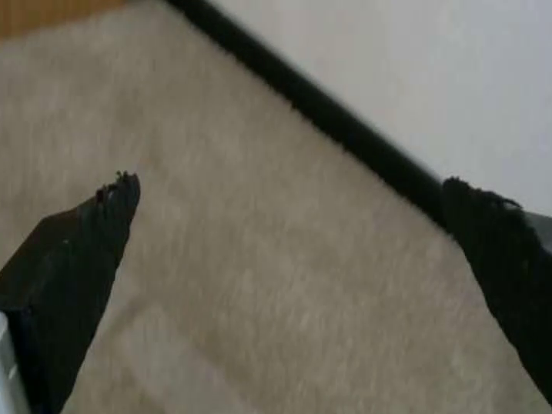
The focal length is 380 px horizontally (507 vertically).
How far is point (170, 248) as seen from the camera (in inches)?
14.44

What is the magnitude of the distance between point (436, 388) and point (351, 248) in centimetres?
14.2

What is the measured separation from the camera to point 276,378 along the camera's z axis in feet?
1.099

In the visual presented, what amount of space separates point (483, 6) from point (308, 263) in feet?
1.023

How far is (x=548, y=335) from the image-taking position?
0.288 ft

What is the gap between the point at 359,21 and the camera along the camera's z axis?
527mm

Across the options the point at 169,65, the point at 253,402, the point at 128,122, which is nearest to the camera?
the point at 253,402

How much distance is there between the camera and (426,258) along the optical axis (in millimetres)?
507

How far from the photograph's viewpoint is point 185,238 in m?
0.380

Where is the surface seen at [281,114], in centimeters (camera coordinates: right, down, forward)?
(0.7, -10.7, 57.4)

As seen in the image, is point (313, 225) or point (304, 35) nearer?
point (313, 225)

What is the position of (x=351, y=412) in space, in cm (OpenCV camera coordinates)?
(6.7, 13.9, 34.6)

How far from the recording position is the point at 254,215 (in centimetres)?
43.4

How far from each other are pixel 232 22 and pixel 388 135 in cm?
28.6

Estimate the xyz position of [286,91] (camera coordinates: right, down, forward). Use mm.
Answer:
(15, -139, 600)

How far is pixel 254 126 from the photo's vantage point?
0.531 metres

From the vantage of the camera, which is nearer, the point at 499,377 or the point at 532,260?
the point at 532,260

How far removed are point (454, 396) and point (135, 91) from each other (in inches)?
17.96

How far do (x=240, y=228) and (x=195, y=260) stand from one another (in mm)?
63

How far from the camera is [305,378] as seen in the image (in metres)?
0.346

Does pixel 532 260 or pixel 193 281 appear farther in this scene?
pixel 193 281

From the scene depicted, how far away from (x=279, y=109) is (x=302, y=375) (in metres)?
0.328

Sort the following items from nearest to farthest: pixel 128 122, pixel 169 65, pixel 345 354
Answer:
1. pixel 345 354
2. pixel 128 122
3. pixel 169 65
